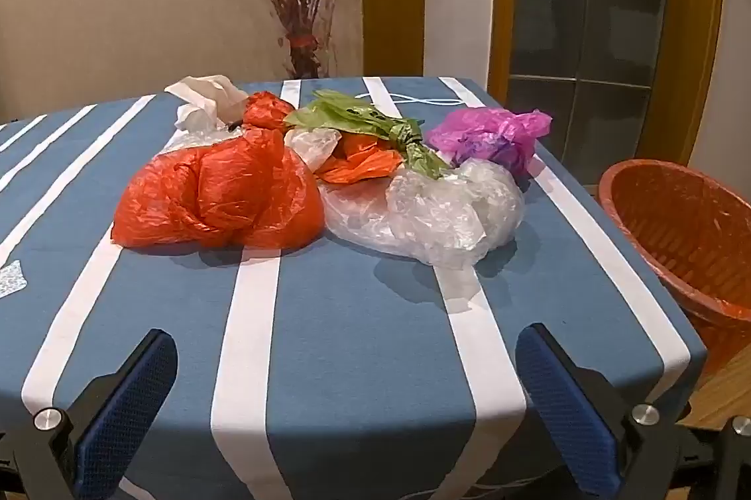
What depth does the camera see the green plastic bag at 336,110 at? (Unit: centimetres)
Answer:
36.7 centimetres
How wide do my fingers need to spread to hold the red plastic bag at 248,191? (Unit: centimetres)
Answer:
7.3 centimetres
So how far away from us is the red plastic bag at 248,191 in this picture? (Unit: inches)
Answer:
10.7 inches
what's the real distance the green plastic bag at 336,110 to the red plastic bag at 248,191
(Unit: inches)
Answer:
5.4 inches
